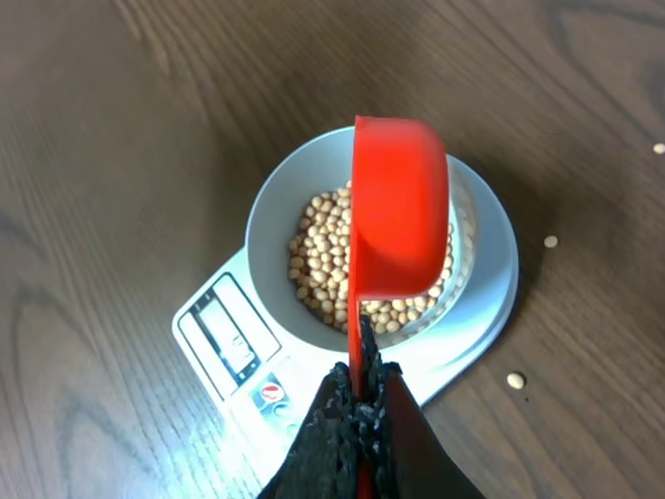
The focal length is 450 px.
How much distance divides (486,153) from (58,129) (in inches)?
15.22

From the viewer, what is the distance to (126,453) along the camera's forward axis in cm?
32.2

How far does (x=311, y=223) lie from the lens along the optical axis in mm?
269

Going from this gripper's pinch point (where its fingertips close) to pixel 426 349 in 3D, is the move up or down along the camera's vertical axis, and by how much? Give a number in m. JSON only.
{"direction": "down", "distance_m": 0.021}

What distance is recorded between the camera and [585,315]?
26.0cm

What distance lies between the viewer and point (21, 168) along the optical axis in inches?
16.89

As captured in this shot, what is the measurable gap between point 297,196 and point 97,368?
21.7cm

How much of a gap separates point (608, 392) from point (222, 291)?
245 mm

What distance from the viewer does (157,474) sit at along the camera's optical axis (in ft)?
1.020

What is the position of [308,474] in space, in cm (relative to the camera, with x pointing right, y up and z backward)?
(-0.3, -3.1, -6.2)

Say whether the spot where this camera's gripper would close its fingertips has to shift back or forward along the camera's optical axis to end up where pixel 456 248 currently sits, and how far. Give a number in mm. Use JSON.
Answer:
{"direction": "forward", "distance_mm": 122}

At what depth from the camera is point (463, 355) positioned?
0.809 ft

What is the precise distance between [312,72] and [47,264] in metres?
0.275

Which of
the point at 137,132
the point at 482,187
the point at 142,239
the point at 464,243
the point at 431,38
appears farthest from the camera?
the point at 137,132

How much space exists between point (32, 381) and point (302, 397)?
0.236 metres

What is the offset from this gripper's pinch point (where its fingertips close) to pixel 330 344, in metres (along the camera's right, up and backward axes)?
(-0.004, -0.012, -0.125)

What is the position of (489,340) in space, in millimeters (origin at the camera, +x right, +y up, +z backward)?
(89, -51, -251)

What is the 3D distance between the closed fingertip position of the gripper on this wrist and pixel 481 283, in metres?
0.169

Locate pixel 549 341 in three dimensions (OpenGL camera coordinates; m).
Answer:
(0.129, -0.055, -0.261)

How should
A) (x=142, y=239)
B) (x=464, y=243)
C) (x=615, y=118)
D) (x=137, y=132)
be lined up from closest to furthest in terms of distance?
1. (x=464, y=243)
2. (x=615, y=118)
3. (x=142, y=239)
4. (x=137, y=132)

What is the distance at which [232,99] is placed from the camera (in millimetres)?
379

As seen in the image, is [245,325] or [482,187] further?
[245,325]

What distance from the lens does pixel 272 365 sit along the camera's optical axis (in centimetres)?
28.6

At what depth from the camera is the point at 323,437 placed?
2.85 inches

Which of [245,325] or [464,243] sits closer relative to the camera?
[464,243]

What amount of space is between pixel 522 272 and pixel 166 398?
0.258 meters

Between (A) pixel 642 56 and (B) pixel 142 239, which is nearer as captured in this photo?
(A) pixel 642 56
